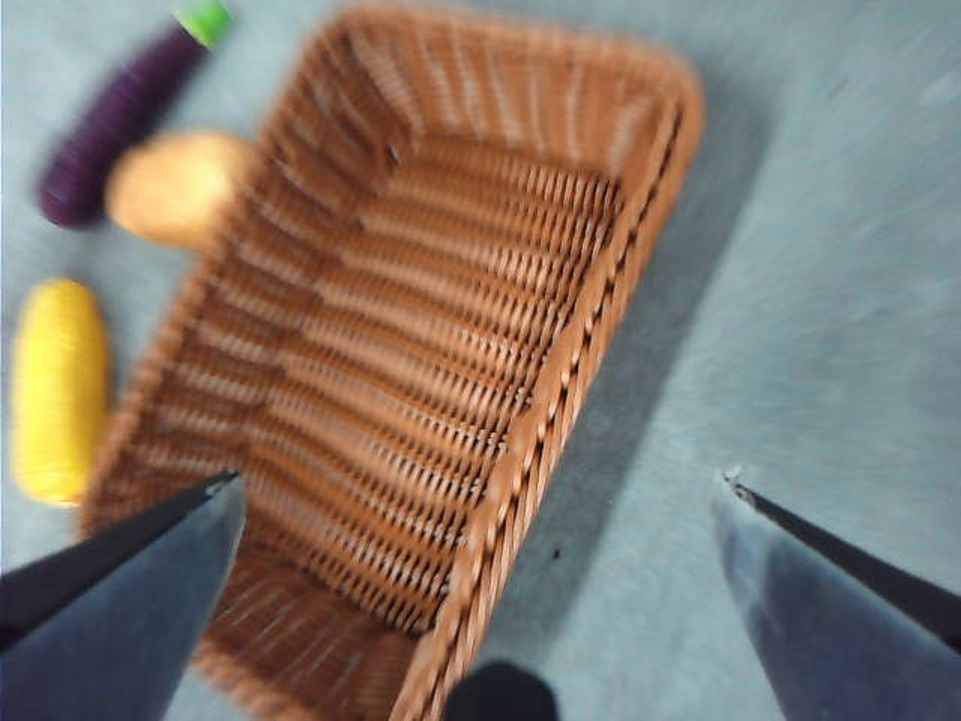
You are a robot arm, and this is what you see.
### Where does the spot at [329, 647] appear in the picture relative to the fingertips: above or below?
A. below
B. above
A

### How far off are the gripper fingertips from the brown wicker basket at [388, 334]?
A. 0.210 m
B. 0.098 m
A

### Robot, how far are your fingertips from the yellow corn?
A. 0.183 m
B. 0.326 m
B

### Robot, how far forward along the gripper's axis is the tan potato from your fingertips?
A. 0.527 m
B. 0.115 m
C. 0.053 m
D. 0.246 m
D

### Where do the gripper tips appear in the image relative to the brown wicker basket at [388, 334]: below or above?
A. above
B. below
B

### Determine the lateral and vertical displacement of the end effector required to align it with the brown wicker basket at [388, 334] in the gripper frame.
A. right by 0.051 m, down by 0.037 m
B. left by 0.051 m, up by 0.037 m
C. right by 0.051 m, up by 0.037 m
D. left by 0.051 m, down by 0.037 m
D

